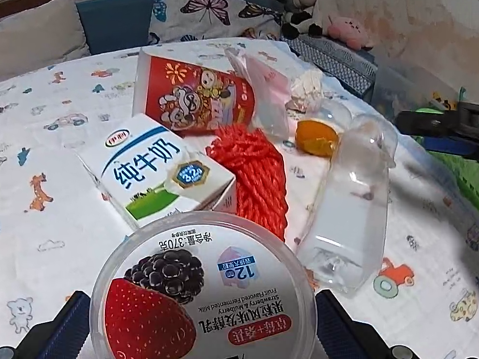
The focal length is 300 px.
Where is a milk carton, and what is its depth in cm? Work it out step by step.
Position in the image: (146, 168)
Edge pixels: (120, 214), (195, 151)
Size in pixels = √((195 − 120)² + (214 − 151)²) = 98 px
True size ≈ 6.3 cm
Depth = focal length × true size ÷ size in pixels = 300 × 6.3 ÷ 98 = 19.3 cm
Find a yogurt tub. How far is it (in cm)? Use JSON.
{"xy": [202, 345], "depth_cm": 9.8}
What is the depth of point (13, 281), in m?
0.181
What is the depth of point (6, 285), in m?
0.178
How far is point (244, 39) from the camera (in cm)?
56.1
